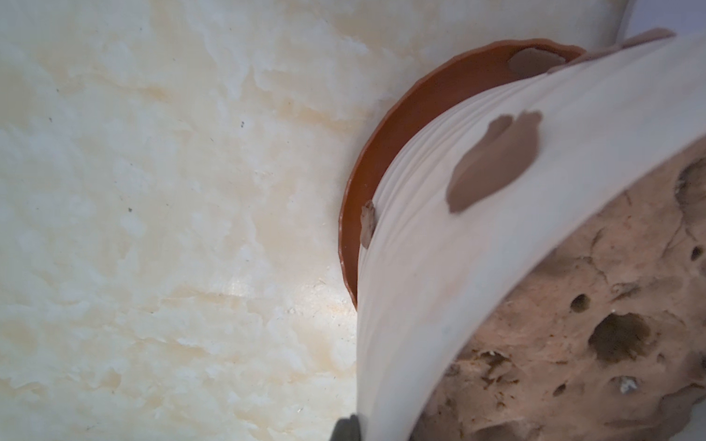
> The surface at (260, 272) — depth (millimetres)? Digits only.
230
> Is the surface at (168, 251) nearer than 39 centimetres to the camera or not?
yes
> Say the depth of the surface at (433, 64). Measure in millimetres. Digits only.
193
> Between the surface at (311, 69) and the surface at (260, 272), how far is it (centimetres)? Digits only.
13.2
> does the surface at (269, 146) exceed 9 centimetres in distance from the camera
yes
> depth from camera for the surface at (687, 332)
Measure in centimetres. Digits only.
10.9
